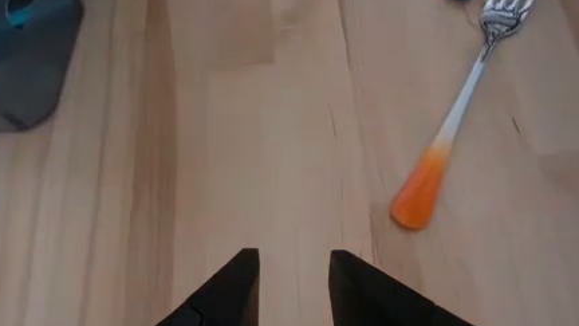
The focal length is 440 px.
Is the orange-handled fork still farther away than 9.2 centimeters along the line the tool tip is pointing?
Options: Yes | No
Yes

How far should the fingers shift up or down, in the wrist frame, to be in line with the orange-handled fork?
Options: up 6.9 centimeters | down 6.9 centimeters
up 6.9 centimeters

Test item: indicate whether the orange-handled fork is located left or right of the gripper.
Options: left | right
right

